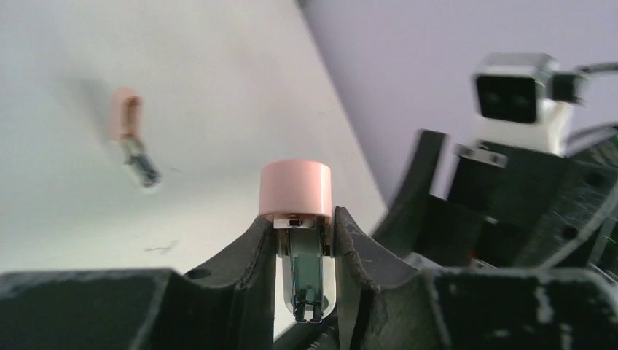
Q1. Which sits closer to the camera, the spot at x=526, y=90 or the spot at x=579, y=41, in this frame? Answer in JSON.
A1. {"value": "spot at x=526, y=90"}

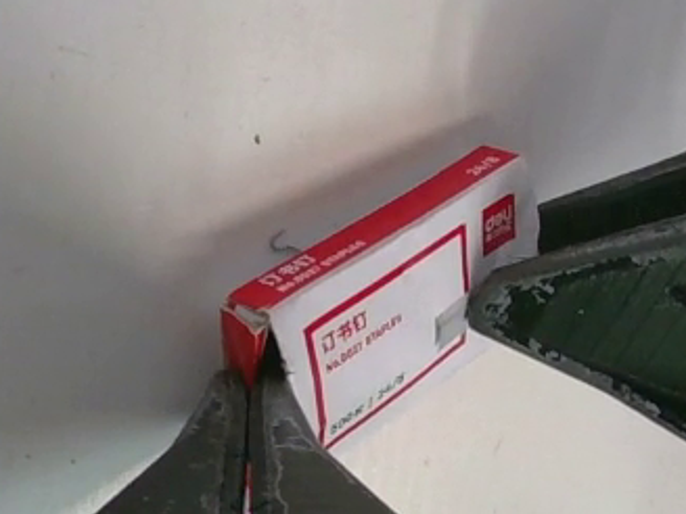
Q2. Which sits closer to the camera, the spot at x=327, y=32 or the spot at x=557, y=379, in this frame? Answer in JSON.
A2. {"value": "spot at x=327, y=32"}

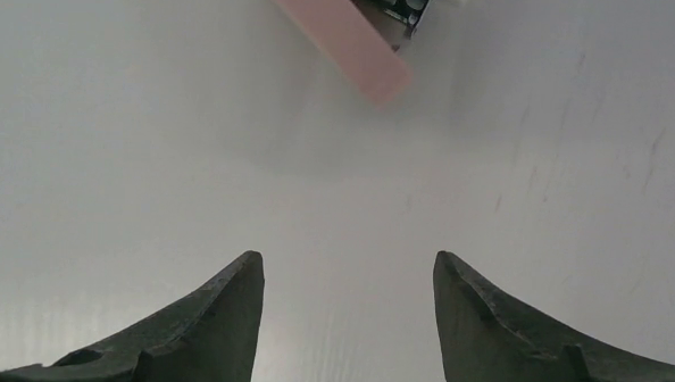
Q3. Which sits closer to the camera, the spot at x=32, y=0 or the spot at x=588, y=92, in this frame? Answer in JSON.
A3. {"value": "spot at x=32, y=0"}

